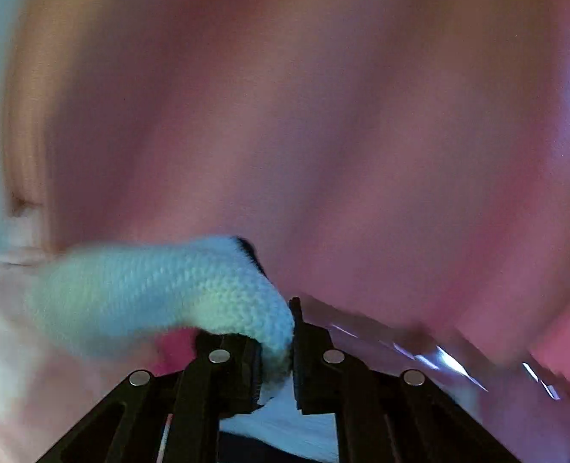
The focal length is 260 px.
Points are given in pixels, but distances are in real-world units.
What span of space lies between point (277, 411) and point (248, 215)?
0.24 meters

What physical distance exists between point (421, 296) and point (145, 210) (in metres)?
0.42

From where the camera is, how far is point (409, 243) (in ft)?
1.07

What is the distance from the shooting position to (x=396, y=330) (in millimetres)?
415

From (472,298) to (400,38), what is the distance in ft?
1.32

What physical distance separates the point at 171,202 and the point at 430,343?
48.9cm

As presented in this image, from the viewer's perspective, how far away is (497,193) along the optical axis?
275 millimetres

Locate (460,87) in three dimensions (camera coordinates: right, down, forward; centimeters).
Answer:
(19.8, -16.2, 21.5)

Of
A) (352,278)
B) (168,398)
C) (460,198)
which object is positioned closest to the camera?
(168,398)

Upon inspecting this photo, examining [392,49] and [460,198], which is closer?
[392,49]

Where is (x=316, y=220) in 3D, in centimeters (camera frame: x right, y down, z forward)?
(3.8, -1.4, 32.1)

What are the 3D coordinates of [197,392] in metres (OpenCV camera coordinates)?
(-0.024, 0.045, 0.061)

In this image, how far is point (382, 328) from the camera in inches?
16.22

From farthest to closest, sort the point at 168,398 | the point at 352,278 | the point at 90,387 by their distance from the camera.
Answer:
the point at 352,278
the point at 90,387
the point at 168,398

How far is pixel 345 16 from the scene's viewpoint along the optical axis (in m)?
0.20

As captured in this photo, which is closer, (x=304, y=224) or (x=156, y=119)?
(x=156, y=119)

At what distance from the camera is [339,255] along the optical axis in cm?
34.8

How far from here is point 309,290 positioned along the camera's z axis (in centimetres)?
38.2

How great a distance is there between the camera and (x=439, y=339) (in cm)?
40.0

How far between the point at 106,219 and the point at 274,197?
223 millimetres

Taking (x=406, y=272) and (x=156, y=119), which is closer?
(x=156, y=119)

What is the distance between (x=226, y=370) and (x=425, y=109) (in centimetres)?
29.6

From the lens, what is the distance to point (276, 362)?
91 mm
